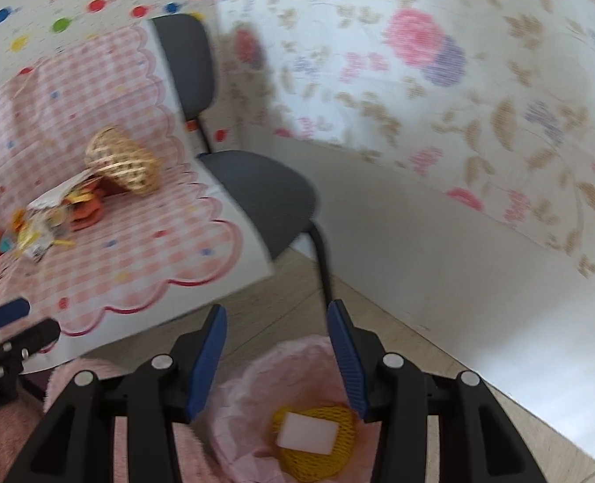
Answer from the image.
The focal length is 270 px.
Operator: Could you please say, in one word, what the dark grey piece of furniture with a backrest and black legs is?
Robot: Chair
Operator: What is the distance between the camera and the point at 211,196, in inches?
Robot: 14.1 inches
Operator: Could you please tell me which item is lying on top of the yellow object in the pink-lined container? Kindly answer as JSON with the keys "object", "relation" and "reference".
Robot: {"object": "pale rectangular block", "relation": "on", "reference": "yellow object"}
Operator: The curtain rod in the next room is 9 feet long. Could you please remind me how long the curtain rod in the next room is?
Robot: 9 feet
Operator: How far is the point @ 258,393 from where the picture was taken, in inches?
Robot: 14.7 inches
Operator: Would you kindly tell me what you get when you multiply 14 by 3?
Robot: It is 42
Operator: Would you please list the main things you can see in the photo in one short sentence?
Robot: I can see a chair, a checked cover, a woven item, a floral wall covering, a lined container with things in it, a fluffy cloth and gripper fingers.
